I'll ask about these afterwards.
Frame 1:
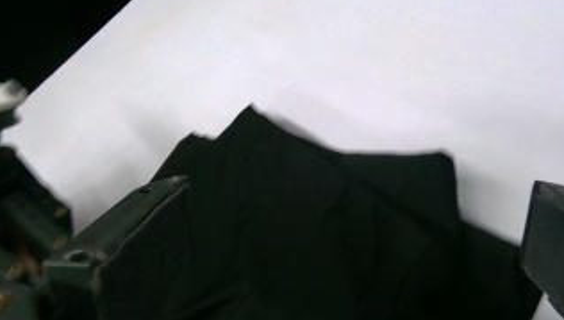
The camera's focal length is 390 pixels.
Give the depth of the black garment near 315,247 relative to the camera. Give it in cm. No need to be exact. about 18 centimeters
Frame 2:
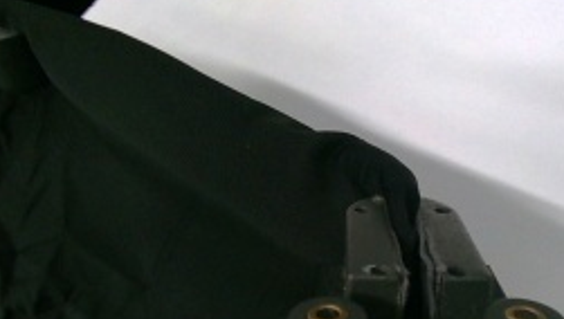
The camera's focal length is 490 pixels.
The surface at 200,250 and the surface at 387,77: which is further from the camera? the surface at 387,77
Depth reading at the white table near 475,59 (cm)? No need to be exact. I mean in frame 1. about 20 centimeters
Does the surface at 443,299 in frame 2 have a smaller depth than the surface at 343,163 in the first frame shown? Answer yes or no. yes
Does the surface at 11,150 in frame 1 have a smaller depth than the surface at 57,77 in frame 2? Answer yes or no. no
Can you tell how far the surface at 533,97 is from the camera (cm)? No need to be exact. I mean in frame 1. about 17 centimeters
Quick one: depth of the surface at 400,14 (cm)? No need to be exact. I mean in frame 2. about 23 centimeters
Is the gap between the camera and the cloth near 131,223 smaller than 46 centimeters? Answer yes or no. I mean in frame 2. yes
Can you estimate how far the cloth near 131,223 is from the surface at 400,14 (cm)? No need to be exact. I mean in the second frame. about 15 centimeters
